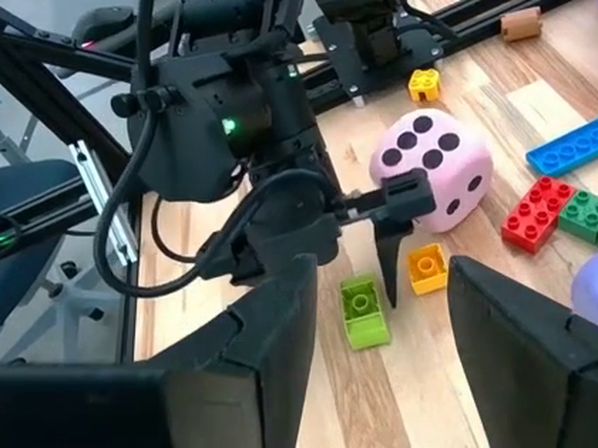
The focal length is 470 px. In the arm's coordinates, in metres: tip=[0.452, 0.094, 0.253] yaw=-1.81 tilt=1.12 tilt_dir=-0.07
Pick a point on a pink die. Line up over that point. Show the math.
Pink die: at (433, 162)
Spot straight below the gripper: below the picture
Offset right in the picture ~ 0.003 m
Offset up in the picture ~ 0.207 m
Picture right, in the arm's axes = (cos(yaw), sin(yaw)) = (cos(-1.81), sin(-1.81)) = (-0.237, -0.972)
Picture up, in the arm's axes = (-sin(yaw), cos(yaw)) = (0.972, -0.237)
Move = offset right * picture right + offset up * picture up = 0.003 * (-0.237, -0.972) + 0.207 * (0.972, -0.237) = (0.200, -0.052) m
Target = tip + move = (0.452, 0.094) + (0.200, -0.052) = (0.652, 0.042) m
Length of the move = sqrt(0.200**2 + (-0.052)**2) = 0.207 m
Lined up before the move (within 0.02 m)? 0.207 >= 0.02, so no
